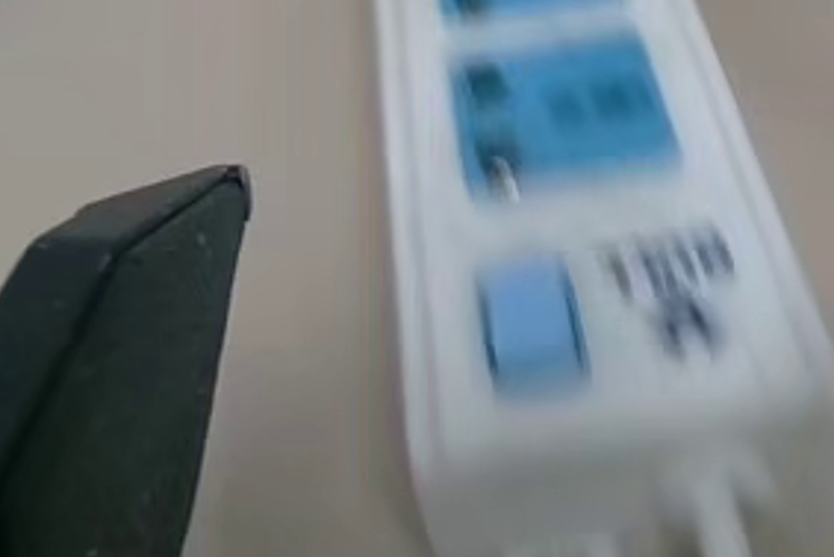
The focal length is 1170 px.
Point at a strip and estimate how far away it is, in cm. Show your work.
Position in the image: (579, 178)
Edge pixels: (396, 306), (805, 277)
Size in pixels = √((805 − 396)² + (306 − 277)²) = 410 px
True size ≈ 5.5 cm
Depth = focal length × true size / size in pixels = 1170 × 5.5 / 410 = 15.7 cm
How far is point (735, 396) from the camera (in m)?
0.142
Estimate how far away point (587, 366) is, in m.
0.146
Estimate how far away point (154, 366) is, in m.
0.081
